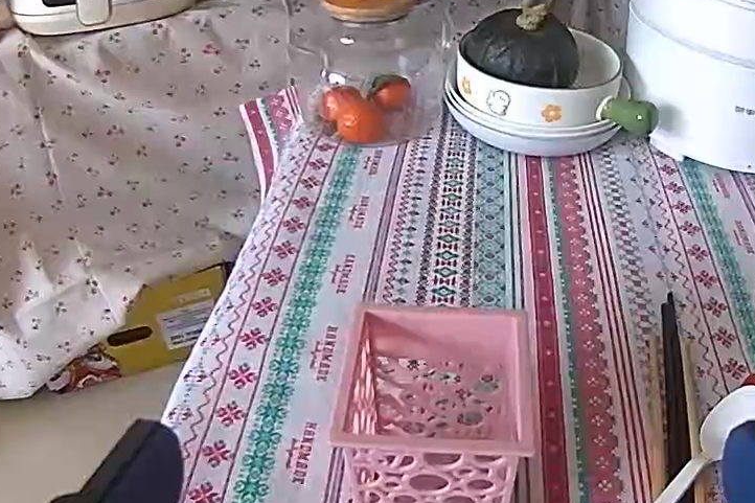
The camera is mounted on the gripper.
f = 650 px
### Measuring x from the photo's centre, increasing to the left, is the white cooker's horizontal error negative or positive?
negative

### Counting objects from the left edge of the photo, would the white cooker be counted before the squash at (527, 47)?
no

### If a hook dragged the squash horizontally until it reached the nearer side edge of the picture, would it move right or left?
right

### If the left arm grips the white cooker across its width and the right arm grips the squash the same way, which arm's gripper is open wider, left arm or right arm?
left arm

